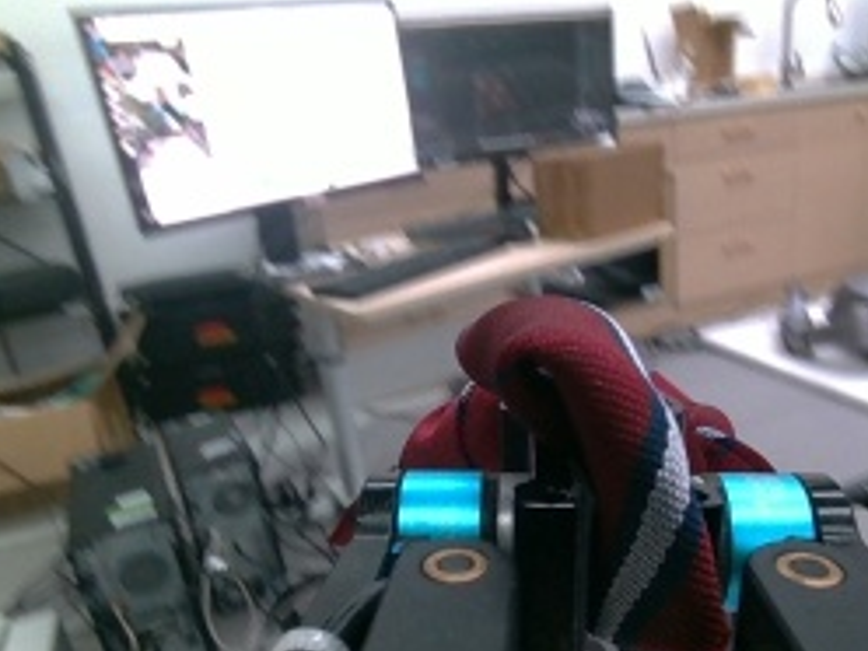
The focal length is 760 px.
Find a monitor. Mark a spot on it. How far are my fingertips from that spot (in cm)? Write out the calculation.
Where the fingertips would meet: at (576, 462), depth ≈ 11.4 cm
Monitor: at (250, 92), depth ≈ 140.2 cm
Forward = object depth - fingertip depth = 140.2 - 11.4 = 128.8 cm
Right of the fingertips ≈ -49.4 cm
Down from the fingertips ≈ -60.1 cm
Straight-line distance = √(forward² + right² + down²) = √(128.8² + (-49.4)² + (-60.1)²) = 150.5 cm
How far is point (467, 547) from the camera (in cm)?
7.6
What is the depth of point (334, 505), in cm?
193.2
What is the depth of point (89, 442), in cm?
205.5
